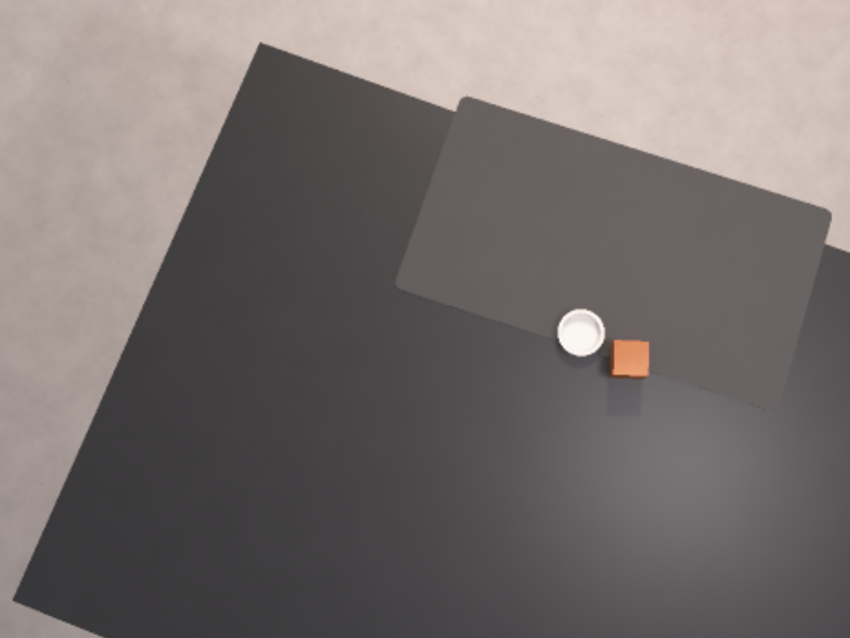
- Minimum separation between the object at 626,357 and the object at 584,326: 0.011 metres
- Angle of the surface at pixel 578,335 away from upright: 89°
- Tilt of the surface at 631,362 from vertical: 90°
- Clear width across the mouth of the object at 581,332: 0.047 metres
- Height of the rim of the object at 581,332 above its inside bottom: 0.010 metres
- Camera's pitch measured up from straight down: 10°
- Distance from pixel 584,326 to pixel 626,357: 0.072 metres
